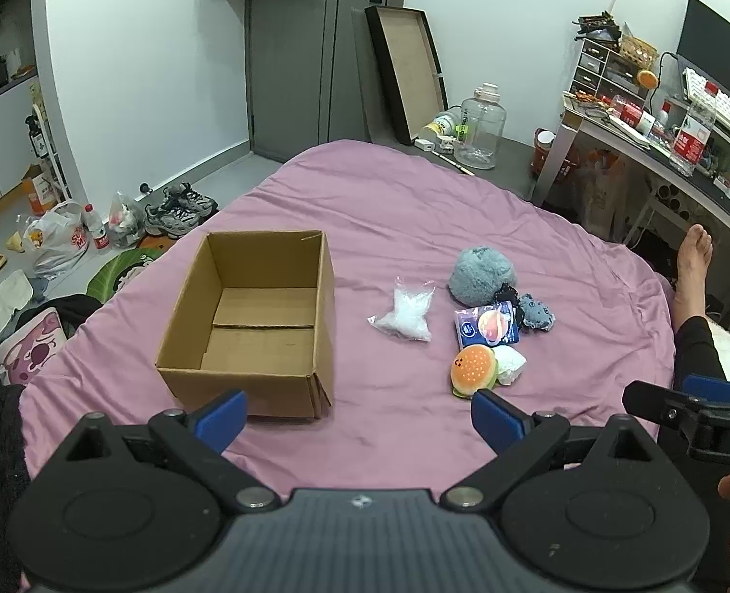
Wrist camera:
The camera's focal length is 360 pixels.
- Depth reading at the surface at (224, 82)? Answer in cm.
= 136.7
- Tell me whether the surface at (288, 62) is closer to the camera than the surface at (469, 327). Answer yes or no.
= no
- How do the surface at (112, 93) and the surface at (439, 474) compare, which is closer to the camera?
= surface at (439, 474)
